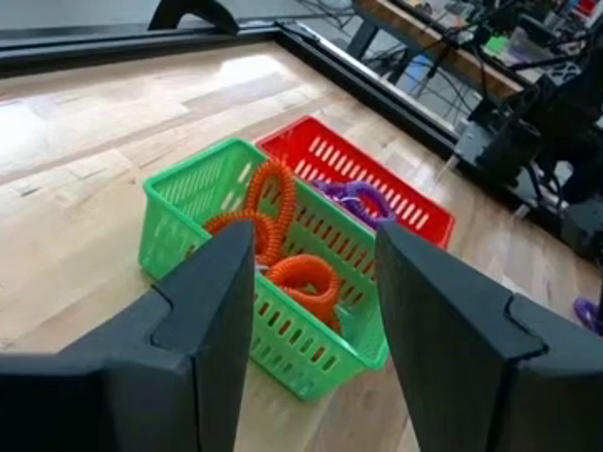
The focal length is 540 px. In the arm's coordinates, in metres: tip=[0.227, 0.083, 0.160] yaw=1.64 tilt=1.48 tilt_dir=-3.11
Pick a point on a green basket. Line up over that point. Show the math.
Green basket: pixel (312, 359)
Going straight down, the gripper lands: below the image
Offset right in the image ≈ 0.072 m
Offset up in the image ≈ 0.109 m
Image right, in the arm's axes = (cos(yaw), sin(yaw)) = (cos(1.64), sin(1.64)) = (-0.069, 0.998)
Image up, in the arm's axes = (-sin(yaw), cos(yaw)) = (-0.998, -0.069)
Move = offset right × image right + offset up × image up = 0.072 × (-0.069, 0.998) + 0.109 × (-0.998, -0.069) = (-0.114, 0.064) m
New position = tip + move = (0.227, 0.083) + (-0.114, 0.064) = (0.113, 0.147) m
Distance to move = √((-0.114)² + 0.064²) = 0.131 m
Already lined up (within 0.02 m)? 0.131 ≥ 0.02, so no
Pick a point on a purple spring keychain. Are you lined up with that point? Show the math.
Purple spring keychain: pixel (360, 186)
Going straight down, the gripper lands: below the image
Offset right in the image ≈ 0.108 m
Offset up in the image ≈ 0.276 m
Image right, in the arm's axes = (cos(yaw), sin(yaw)) = (cos(1.64), sin(1.64)) = (-0.069, 0.998)
Image up, in the arm's axes = (-sin(yaw), cos(yaw)) = (-0.998, -0.069)
Move = offset right × image right + offset up × image up = 0.108 × (-0.069, 0.998) + 0.276 × (-0.998, -0.069) = (-0.283, 0.089) m
New position = tip + move = (0.227, 0.083) + (-0.283, 0.089) = (-0.056, 0.172) m
Distance to move = √((-0.283)² + 0.089²) = 0.297 m
Lined up (within 0.02 m)? 0.297 ≥ 0.02, so no
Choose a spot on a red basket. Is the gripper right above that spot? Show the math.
Red basket: pixel (324, 158)
Going straight down, the gripper lands: below the image
Offset right in the image ≈ 0.087 m
Offset up in the image ≈ 0.327 m
Image right, in the arm's axes = (cos(yaw), sin(yaw)) = (cos(1.64), sin(1.64)) = (-0.069, 0.998)
Image up, in the arm's axes = (-sin(yaw), cos(yaw)) = (-0.998, -0.069)
Move = offset right × image right + offset up × image up = 0.087 × (-0.069, 0.998) + 0.327 × (-0.998, -0.069) = (-0.332, 0.064) m
New position = tip + move = (0.227, 0.083) + (-0.332, 0.064) = (-0.105, 0.147) m
Distance to move = √((-0.332)² + 0.064²) = 0.338 m
Lined up (within 0.02 m)? 0.338 ≥ 0.02, so no
